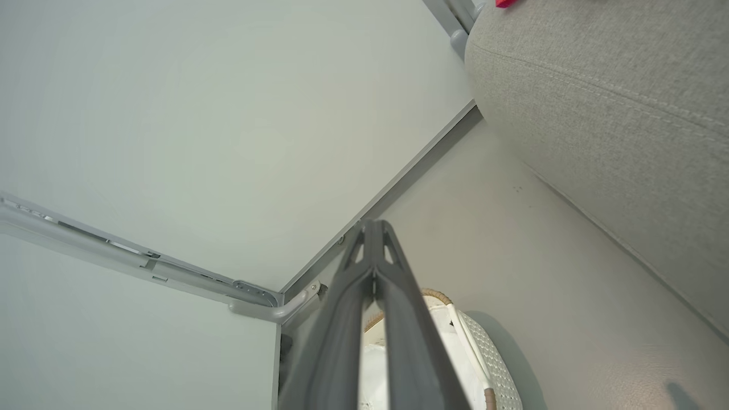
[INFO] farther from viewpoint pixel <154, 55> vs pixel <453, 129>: pixel <453, 129>
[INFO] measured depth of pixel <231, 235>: 0.838m
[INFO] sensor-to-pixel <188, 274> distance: 0.858m
